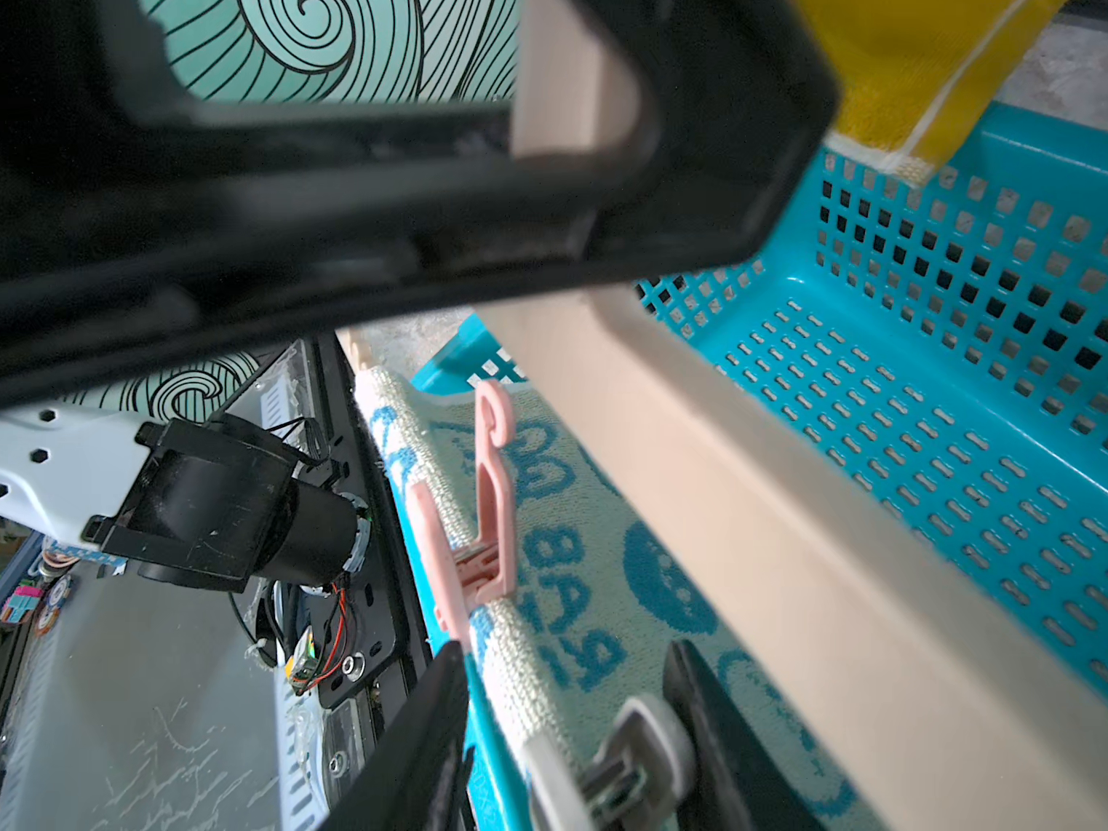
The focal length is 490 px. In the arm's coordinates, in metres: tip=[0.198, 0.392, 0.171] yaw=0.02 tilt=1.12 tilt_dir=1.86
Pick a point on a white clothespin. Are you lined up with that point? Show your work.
White clothespin: pixel (631, 760)
Spot straight below the gripper: (735, 711)
Gap right in the image ≈ 0.018 m (measured parallel to the ground, though from here the point appears left of the landing spot)
Gap up in the image ≈ -0.012 m
Image right, in the arm's axes = (cos(yaw), sin(yaw)) = (cos(0.02), sin(0.02)) = (1.000, 0.020)
Image up, in the arm's axes = (-sin(yaw), cos(yaw)) = (-0.020, 1.000)
Move = gap right * image right + gap up * image up = 0.018 * (1.000, 0.020) + (-0.012) * (-0.020, 1.000) = (0.018, -0.012) m
Goal = tip + move = (0.198, 0.392) + (0.018, -0.012) = (0.216, 0.380) m
Distance to move = sqrt(0.018^2 + (-0.012)^2) = 0.022 m
Lined up (within 0.02 m)? 0.022 >= 0.02, so no
